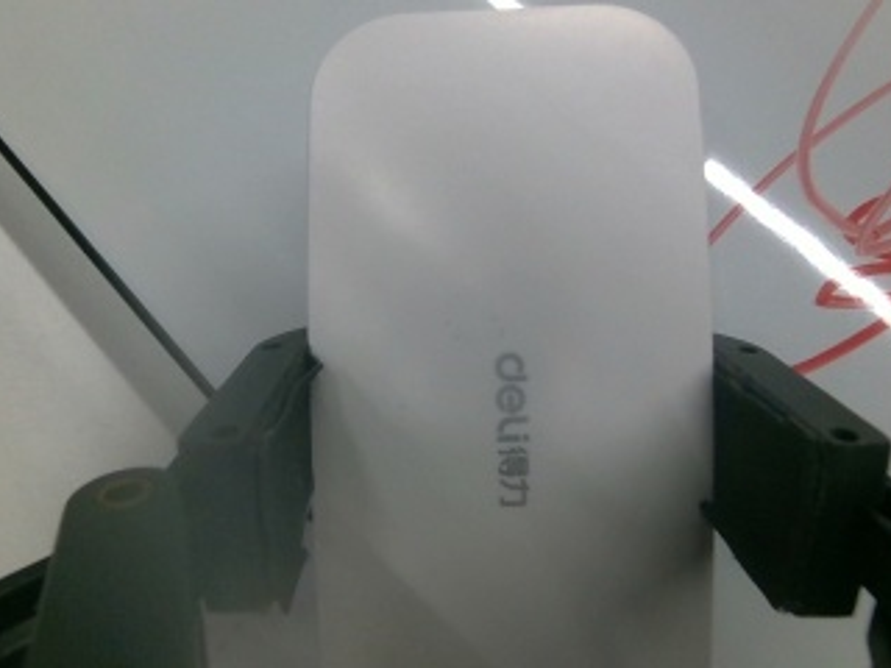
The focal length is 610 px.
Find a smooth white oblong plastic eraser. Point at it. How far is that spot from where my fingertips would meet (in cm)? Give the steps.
Where the fingertips would meet: pixel (495, 368), depth ~ 11.2 cm
Smooth white oblong plastic eraser: pixel (510, 282), depth ~ 8.7 cm
Forward = object depth - fingertip depth = 8.7 - 11.2 = -2.5 cm
Right of the fingertips ~ 0.0 cm
Down from the fingertips ~ -1.4 cm
Straight-line distance = sqrt(forward**2 + right**2 + down**2) = sqrt((-2.5)**2 + 0.0**2 + (-1.4)**2) = 2.9 cm
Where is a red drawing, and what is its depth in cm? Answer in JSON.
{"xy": [875, 229], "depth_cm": 11.4}
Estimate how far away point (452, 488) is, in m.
0.09
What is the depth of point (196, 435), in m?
0.07
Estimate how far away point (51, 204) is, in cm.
15.8
